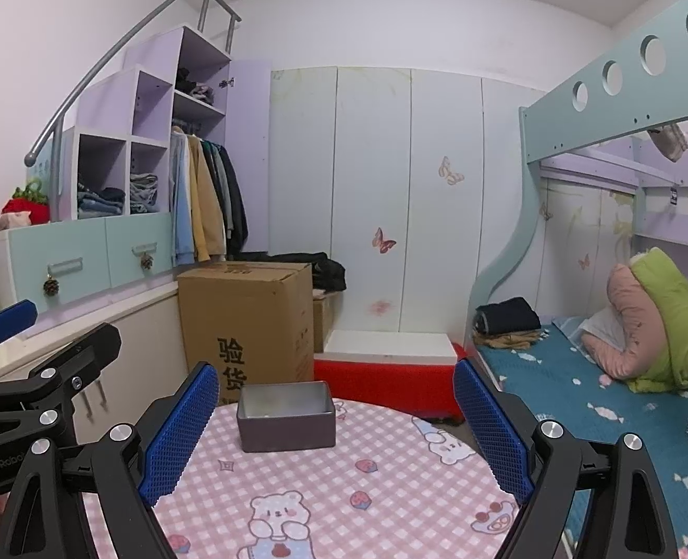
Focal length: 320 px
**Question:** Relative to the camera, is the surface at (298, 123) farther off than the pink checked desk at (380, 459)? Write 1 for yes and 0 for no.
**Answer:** 1

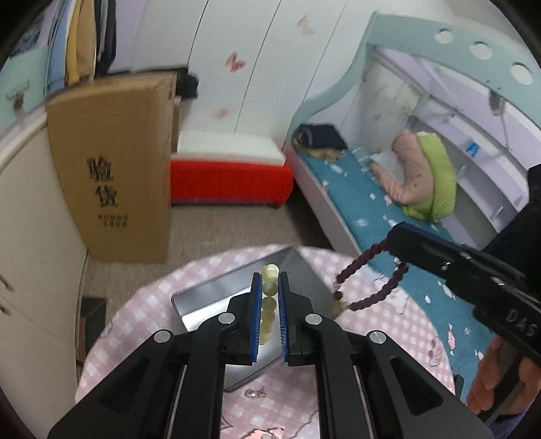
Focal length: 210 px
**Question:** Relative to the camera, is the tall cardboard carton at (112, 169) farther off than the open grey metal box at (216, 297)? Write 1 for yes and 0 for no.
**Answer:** 1

